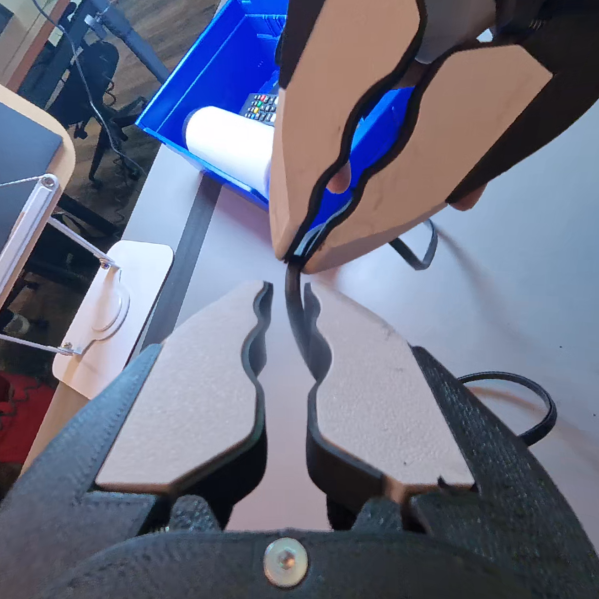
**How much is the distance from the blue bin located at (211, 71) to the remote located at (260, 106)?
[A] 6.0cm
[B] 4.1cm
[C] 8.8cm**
C

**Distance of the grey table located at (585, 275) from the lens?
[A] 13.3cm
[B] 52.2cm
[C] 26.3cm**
C

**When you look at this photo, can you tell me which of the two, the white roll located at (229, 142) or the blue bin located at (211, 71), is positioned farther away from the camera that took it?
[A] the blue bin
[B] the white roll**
A

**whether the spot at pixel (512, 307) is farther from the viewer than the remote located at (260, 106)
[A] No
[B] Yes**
A

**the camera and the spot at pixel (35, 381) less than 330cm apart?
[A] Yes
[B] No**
A

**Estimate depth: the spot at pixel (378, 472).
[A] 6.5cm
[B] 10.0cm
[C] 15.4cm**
A

